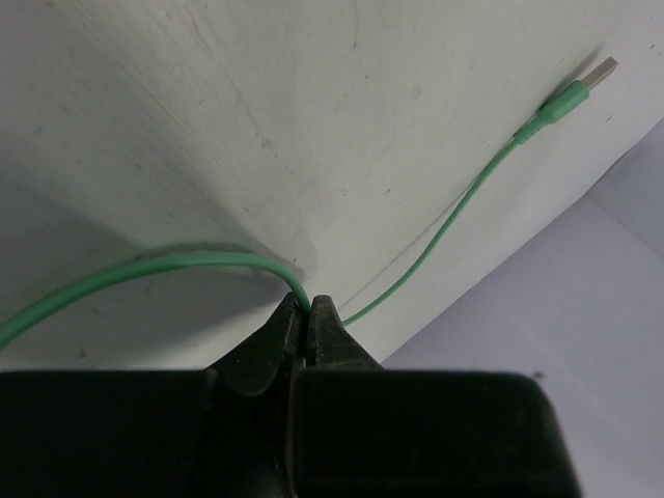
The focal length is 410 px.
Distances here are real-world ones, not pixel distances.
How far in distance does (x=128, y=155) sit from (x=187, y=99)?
13 millimetres

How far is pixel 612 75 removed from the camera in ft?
0.678

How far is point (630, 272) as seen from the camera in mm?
670

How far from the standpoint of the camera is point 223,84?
6.5cm

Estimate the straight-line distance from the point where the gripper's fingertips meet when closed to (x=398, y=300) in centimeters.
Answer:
17.6

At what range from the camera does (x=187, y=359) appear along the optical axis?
0.459 feet

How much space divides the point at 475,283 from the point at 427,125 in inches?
22.32

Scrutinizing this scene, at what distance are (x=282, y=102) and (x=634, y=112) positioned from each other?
1.264 feet

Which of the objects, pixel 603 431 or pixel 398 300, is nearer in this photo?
pixel 398 300

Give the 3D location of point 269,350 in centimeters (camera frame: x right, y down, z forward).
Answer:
(-1.2, 2.1, 8.8)

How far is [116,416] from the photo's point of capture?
0.103 feet

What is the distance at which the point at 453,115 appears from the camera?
12.6cm

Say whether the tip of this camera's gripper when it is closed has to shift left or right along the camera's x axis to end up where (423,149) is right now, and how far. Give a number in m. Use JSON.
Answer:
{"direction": "right", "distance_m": 0.037}

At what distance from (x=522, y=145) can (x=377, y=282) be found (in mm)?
101

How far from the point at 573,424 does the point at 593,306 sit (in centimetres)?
19.2

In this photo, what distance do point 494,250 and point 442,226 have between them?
27.8 cm

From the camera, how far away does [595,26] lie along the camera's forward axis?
0.468 ft

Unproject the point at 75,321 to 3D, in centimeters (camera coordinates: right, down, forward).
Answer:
(-5.3, 1.4, 8.5)

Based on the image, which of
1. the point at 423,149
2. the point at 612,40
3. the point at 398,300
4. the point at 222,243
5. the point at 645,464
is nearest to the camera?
the point at 222,243

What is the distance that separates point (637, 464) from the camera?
0.600m

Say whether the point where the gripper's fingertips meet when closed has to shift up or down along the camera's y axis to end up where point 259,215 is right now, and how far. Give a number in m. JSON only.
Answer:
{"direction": "up", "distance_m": 0.026}

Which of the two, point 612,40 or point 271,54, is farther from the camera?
point 612,40

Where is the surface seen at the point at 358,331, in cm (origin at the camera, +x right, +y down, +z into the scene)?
(2.6, 5.9, 30.5)

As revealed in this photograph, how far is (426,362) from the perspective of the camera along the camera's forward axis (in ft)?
2.268

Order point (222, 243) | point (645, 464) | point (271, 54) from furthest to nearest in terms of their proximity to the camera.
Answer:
1. point (645, 464)
2. point (222, 243)
3. point (271, 54)

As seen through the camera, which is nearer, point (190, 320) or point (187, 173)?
point (187, 173)

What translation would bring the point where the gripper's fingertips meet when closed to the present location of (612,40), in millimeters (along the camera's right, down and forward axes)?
(124, -104, 16)
